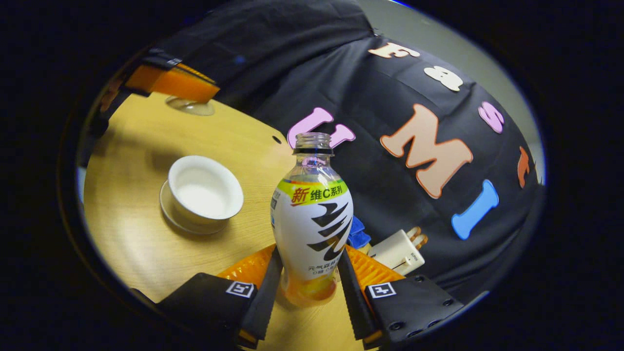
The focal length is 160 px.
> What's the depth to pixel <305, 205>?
84 mm
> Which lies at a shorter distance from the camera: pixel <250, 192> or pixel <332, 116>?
Pixel <250, 192>
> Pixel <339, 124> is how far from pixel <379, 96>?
286 mm
